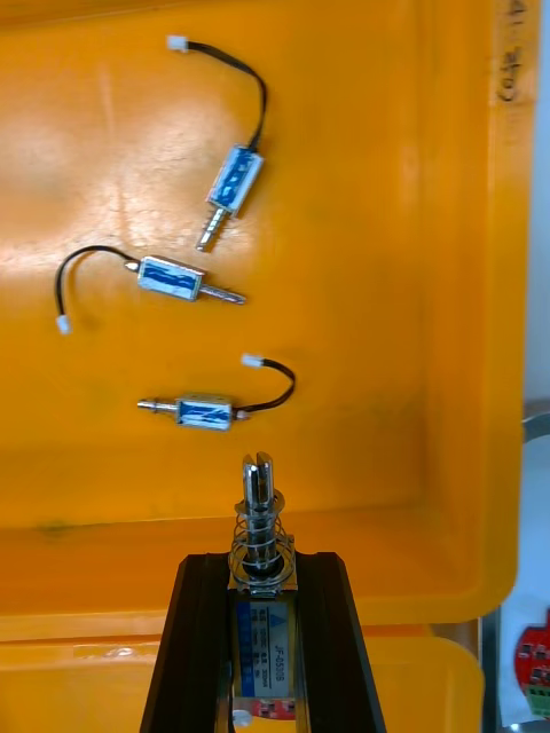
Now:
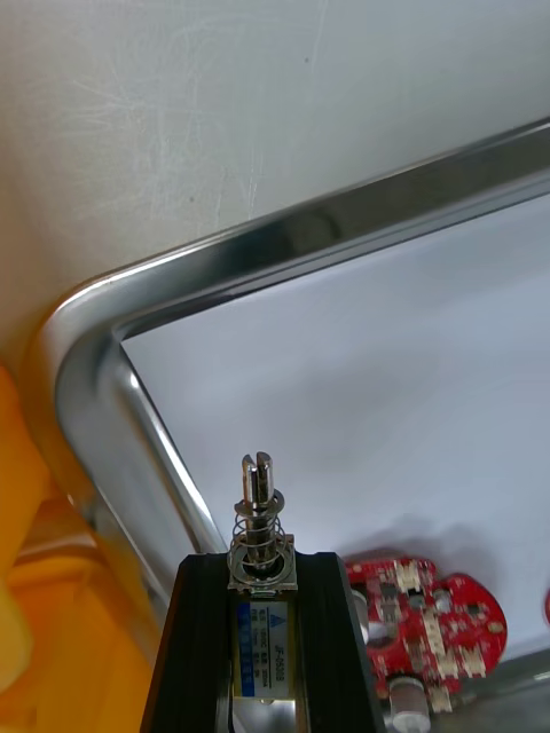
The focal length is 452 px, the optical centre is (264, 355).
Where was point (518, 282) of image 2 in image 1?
out of view
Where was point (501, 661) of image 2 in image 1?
out of view
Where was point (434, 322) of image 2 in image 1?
out of view
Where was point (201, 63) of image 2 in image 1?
out of view
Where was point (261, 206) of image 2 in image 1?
out of view
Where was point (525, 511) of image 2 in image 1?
out of view
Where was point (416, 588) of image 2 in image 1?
out of view
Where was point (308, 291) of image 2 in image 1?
out of view
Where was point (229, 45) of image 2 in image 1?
out of view
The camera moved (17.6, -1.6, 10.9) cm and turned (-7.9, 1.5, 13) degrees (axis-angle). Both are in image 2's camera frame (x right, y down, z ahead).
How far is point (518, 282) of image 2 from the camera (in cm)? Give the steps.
Match in image 1: out of view, so can't triangulate
Depth ~ 14.6 cm
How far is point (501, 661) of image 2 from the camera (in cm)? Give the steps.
Match in image 1: out of view, so can't triangulate
Depth ~ 21.5 cm
